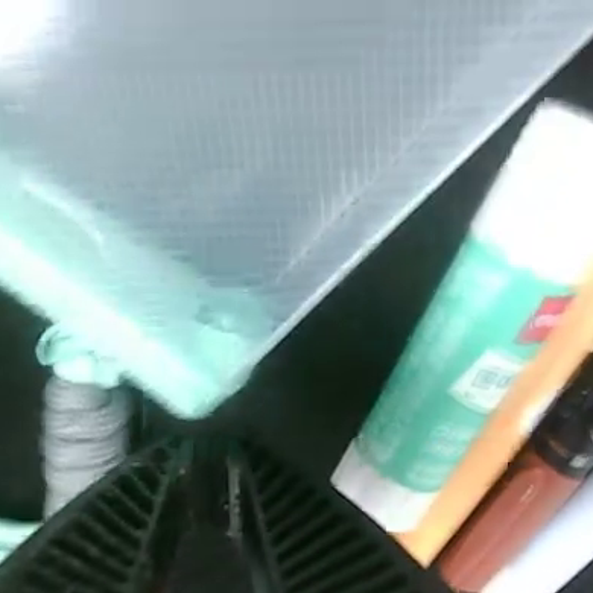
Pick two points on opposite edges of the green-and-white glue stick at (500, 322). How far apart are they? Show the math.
Physical span ≈ 1.8 cm
Edge pixels: (441, 282), (539, 349)
Span in the image = √((539 - 441)² + (349 - 282)²) = 119 px
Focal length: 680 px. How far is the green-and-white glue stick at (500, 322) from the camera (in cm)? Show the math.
Depth = focal length · physical span / span in the image = 680 · 1.8 / 119 = 10.3 cm
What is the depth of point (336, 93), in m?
0.105
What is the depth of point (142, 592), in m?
0.097
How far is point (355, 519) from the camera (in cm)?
10.6
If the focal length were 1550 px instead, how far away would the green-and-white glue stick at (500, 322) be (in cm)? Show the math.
Depth = focal length · physical span / span in the image = 1550 · 1.8 / 119 = 23.4 cm
